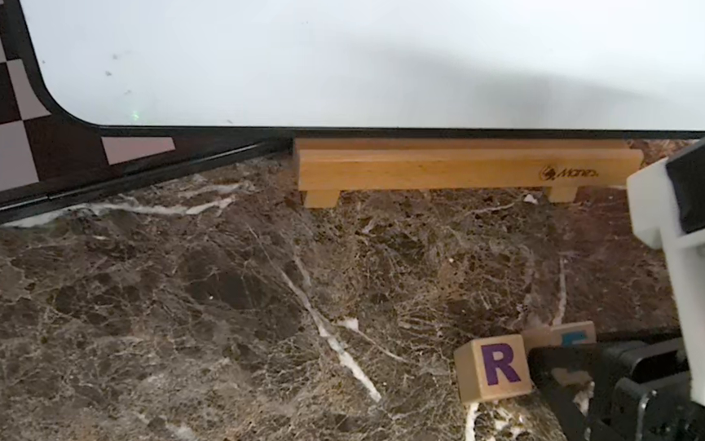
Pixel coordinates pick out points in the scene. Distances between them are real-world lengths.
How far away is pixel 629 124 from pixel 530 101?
69mm

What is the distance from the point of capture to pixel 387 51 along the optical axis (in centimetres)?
26.1

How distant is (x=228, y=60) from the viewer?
0.252 m

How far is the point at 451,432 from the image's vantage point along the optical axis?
0.938 feet

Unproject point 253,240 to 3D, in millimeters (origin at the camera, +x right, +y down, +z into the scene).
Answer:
(-54, 12, 309)

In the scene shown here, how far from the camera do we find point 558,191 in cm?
34.5

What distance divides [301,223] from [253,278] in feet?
0.135

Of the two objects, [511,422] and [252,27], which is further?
[511,422]

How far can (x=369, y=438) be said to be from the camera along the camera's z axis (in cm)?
27.8

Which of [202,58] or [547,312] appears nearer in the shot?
[202,58]

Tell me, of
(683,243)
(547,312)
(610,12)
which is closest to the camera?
(683,243)

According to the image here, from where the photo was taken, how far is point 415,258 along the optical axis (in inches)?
12.66

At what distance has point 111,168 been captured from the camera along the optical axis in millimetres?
283

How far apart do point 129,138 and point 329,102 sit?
10.2cm

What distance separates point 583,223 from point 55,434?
12.53 inches

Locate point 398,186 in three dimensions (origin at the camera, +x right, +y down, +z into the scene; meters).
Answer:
(0.024, -0.015, 0.282)

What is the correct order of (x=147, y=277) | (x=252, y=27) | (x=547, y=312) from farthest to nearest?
1. (x=547, y=312)
2. (x=147, y=277)
3. (x=252, y=27)

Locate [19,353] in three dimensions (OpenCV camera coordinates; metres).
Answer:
(-0.159, 0.061, 0.268)

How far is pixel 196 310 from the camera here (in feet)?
0.949

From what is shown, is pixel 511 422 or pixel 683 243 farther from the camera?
pixel 511 422

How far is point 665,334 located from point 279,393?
193mm

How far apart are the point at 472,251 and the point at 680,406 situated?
6.06 inches

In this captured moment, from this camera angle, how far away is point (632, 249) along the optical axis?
351 mm
